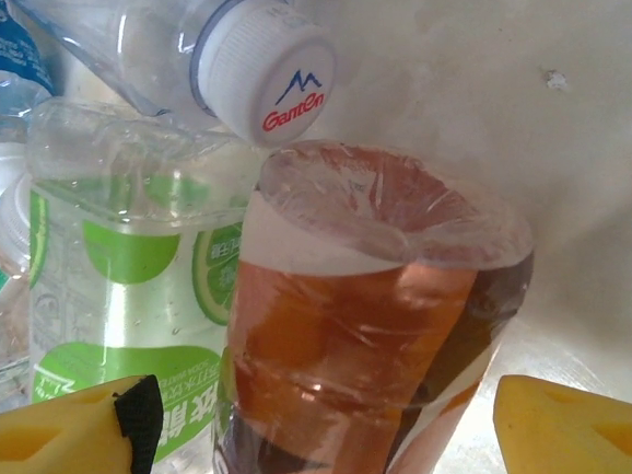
Q1. Along the viewing direction, how far away is the green bottle near (117,328)? Tell me briefly.
A1. Maybe 10.7 cm.

Q2. Along the viewing direction, how far away is the brown bottle near (379,318)? Tell me briefly.
A2. Maybe 6.2 cm.

Q3. Along the viewing direction, how far away is the surface at (8,168)? Tell me briefly.
A3. Maybe 16.3 cm.

Q4. Along the viewing direction, how far away is the surface at (219,212)? Tell me briefly.
A4. Maybe 11.4 cm.

